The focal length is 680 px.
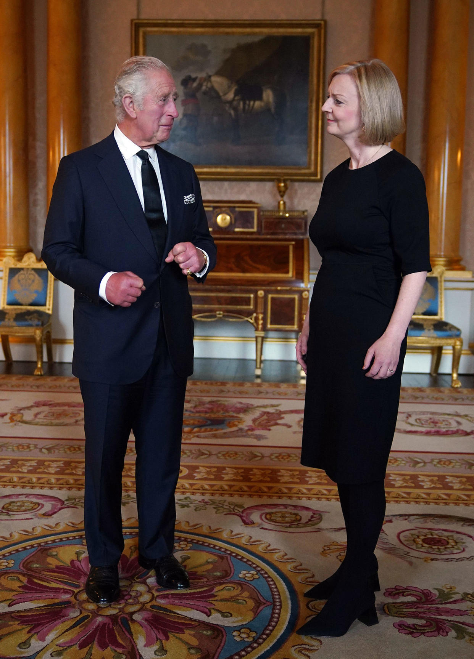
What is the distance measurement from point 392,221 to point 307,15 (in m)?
5.87

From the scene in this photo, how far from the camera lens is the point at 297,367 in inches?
251

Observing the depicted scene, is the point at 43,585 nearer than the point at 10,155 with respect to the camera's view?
Yes

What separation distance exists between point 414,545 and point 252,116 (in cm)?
532

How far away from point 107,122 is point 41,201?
1.10 m

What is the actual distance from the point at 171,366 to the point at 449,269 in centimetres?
491

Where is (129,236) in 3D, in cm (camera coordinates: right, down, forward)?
(-33, -29, 211)

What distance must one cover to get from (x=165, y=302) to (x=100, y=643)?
1.02 m

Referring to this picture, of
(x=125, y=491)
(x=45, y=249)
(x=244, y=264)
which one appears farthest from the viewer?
(x=244, y=264)

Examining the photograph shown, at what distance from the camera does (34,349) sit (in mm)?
6762

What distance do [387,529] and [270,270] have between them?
12.3 ft

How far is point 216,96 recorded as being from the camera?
275 inches

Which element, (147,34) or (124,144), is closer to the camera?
(124,144)

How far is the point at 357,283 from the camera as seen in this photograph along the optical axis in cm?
187

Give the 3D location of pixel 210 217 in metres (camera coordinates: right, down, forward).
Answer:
(-0.26, -1.12, 6.73)

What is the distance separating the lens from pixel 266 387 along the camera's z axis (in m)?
5.38

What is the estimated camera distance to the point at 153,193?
2.17 metres

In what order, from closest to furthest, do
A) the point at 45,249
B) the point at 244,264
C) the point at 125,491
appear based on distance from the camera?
1. the point at 45,249
2. the point at 125,491
3. the point at 244,264

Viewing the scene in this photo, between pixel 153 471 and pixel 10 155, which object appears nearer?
pixel 153 471

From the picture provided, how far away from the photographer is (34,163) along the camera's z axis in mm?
7273

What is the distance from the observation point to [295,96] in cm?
693

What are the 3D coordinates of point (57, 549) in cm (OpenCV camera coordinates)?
(-67, 83, 254)

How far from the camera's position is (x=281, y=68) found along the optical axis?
22.7 ft
